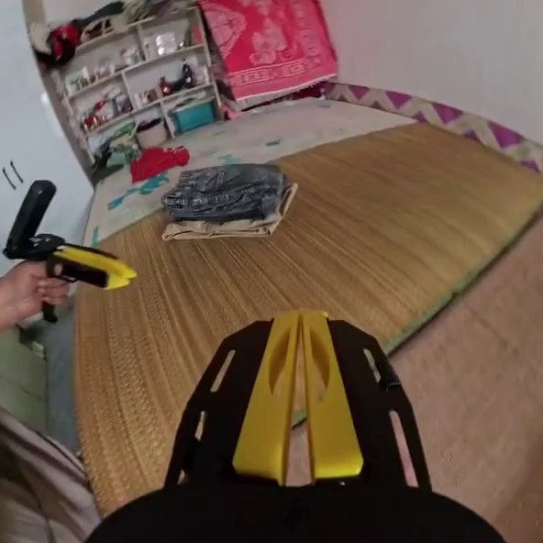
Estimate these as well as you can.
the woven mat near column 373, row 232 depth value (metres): 0.710
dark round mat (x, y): can't see any dark round mat
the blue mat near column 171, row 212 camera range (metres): not in the image
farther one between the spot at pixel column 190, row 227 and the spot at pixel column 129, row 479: spot at pixel column 190, row 227
